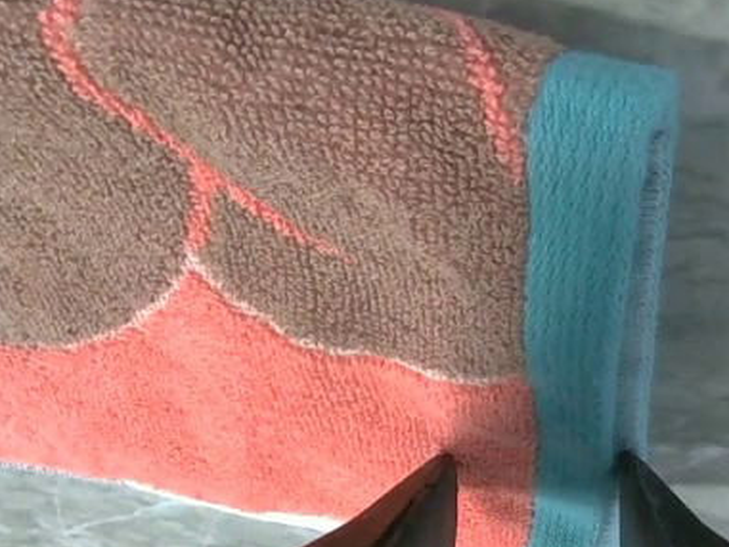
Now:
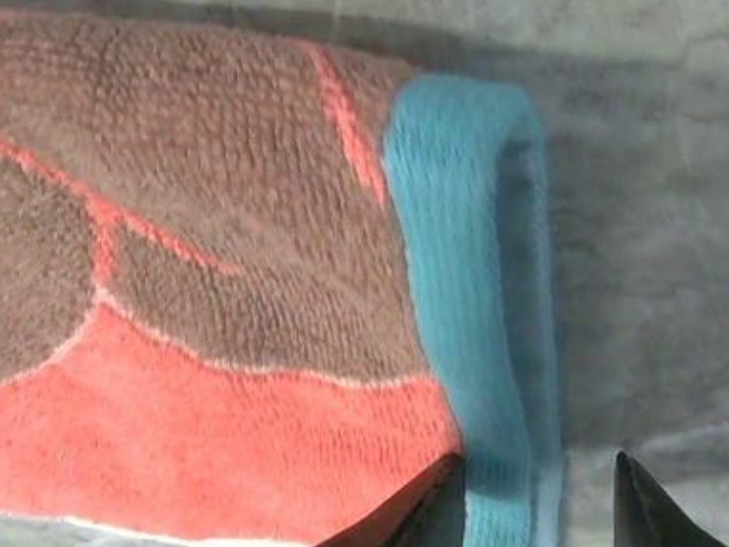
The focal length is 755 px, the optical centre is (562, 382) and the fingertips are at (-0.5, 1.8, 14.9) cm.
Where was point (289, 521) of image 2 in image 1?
[353, 499]
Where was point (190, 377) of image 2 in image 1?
[273, 353]
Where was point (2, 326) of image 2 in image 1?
[87, 286]
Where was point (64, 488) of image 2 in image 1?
[130, 452]
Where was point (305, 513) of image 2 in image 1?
[370, 493]
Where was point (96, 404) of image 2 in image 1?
[172, 371]
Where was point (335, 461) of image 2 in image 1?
[410, 444]
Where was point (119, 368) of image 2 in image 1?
[201, 337]
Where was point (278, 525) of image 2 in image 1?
[340, 502]
